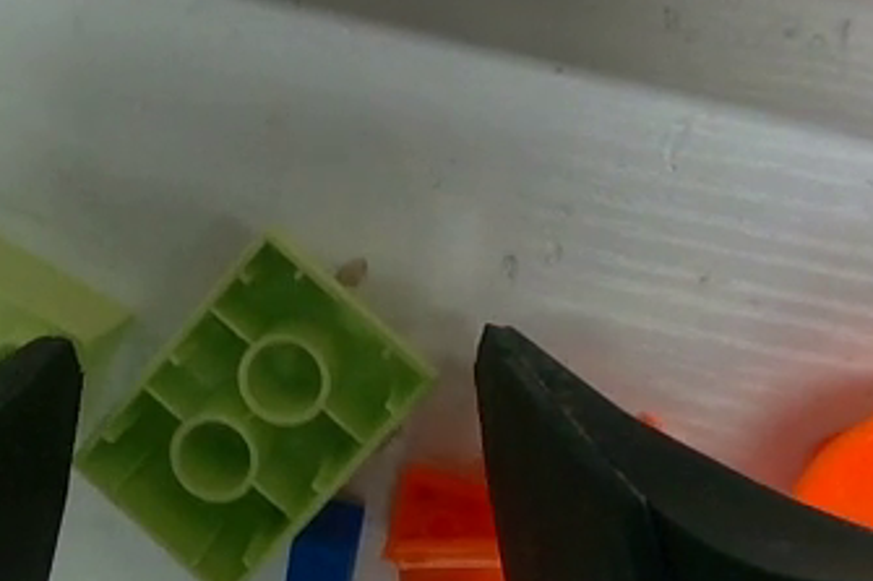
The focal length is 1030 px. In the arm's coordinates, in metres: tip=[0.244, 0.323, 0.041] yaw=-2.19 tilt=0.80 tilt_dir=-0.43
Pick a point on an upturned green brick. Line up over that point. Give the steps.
Upturned green brick: at (259, 410)
Where the gripper would land: (276, 354)
Offset right in the picture ~ 0.000 m
Offset up in the picture ~ -0.006 m
Picture right, in the arm's axes = (cos(yaw), sin(yaw)) = (cos(-2.19), sin(-2.19)) = (-0.580, -0.814)
Picture up, in the arm's axes = (-sin(yaw), cos(yaw)) = (0.814, -0.580)
Move = offset right * picture right + offset up * picture up = 0.000 * (-0.580, -0.814) + (-0.006) * (0.814, -0.580) = (-0.005, 0.003) m
Goal = tip + move = (0.244, 0.323) + (-0.005, 0.003) = (0.239, 0.326) m
Length of the move = sqrt((-0.005)**2 + 0.003**2) = 0.006 m
Lined up already (within 0.02 m)? 0.006 < 0.02, so yes
